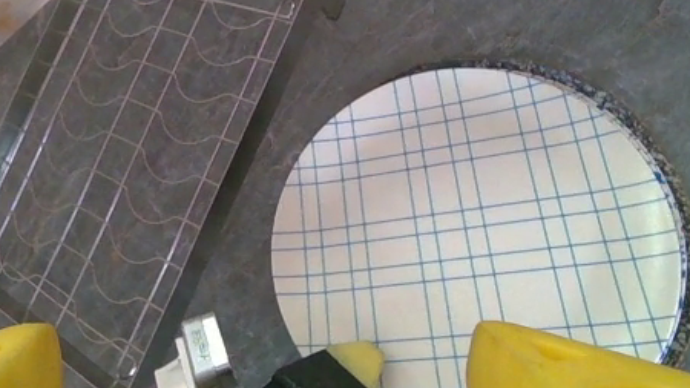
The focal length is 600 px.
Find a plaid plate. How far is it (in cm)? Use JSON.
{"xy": [486, 240], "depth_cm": 41.7}
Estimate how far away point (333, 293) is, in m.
0.455
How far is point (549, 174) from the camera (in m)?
0.410
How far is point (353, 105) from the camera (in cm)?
48.0
